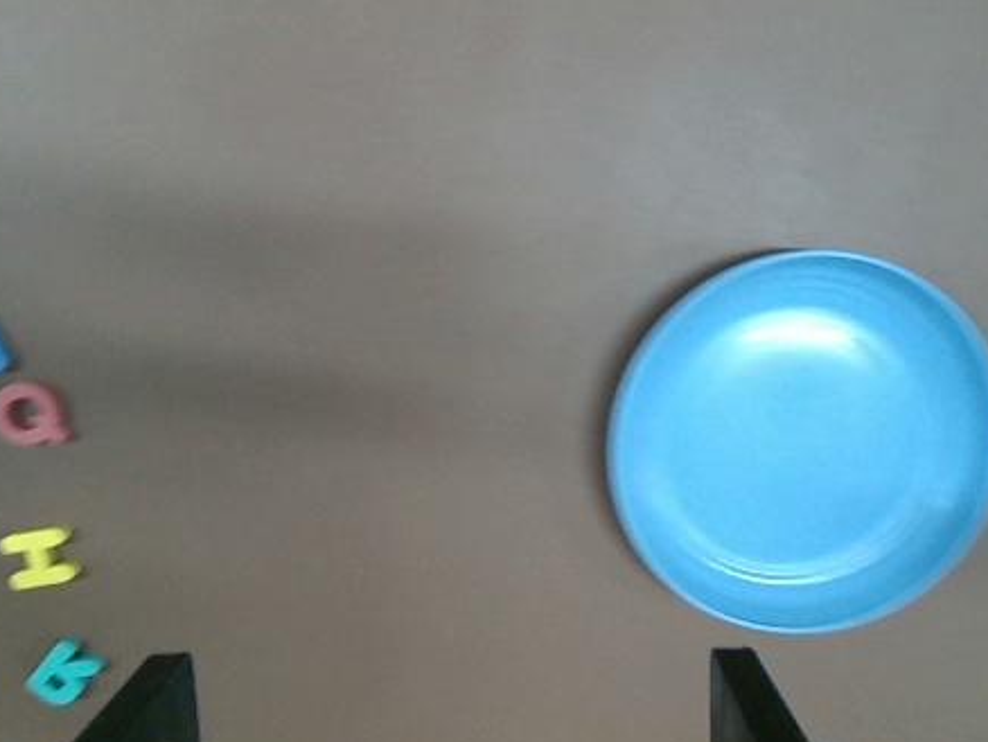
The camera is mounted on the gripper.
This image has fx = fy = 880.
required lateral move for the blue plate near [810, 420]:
right
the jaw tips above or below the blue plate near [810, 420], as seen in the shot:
below
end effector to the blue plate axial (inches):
11.3
